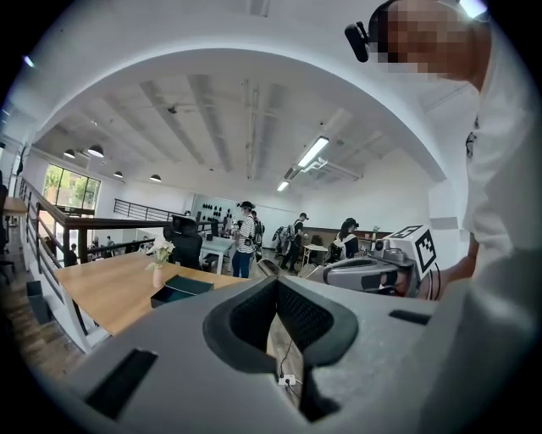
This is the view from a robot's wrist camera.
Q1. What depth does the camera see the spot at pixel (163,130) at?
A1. 3.074 m

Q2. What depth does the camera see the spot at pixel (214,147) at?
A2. 3.822 m

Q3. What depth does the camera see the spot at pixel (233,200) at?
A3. 5.803 m

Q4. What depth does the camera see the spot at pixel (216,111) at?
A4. 2.438 m

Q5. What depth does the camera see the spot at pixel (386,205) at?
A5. 2.055 m

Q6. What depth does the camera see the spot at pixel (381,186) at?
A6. 2.219 m

